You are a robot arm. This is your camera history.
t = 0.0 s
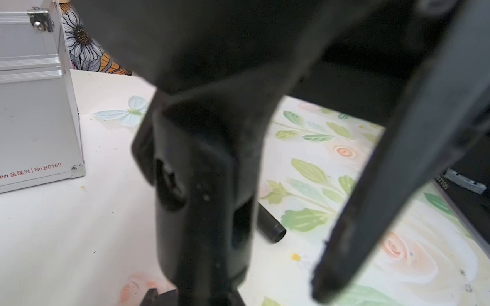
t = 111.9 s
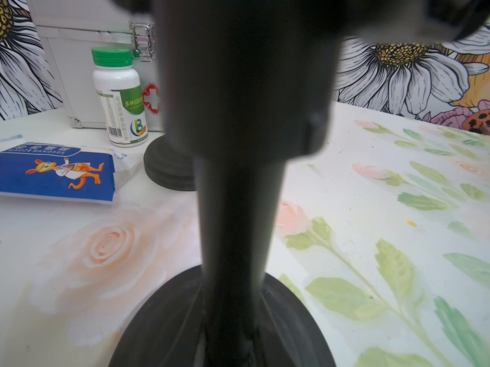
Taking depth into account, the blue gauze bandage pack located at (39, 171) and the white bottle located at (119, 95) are 12 centimetres apart.
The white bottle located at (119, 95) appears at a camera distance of 23 centimetres.
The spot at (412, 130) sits 43 centimetres from the camera.
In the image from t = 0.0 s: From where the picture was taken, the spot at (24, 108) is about 21 centimetres away.
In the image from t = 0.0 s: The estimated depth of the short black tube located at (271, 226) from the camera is 25 centimetres.
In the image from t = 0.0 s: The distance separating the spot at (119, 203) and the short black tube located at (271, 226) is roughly 16 centimetres.
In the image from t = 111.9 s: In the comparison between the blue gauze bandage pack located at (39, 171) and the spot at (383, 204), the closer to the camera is the blue gauze bandage pack located at (39, 171).
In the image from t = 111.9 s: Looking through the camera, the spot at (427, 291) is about 17 centimetres away.
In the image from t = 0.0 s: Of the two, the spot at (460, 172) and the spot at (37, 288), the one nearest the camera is the spot at (37, 288).
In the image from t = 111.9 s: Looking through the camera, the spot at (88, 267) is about 14 centimetres away.
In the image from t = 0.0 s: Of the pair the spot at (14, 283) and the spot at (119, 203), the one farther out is the spot at (119, 203).
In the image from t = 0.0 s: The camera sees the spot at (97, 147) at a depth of 33 centimetres.
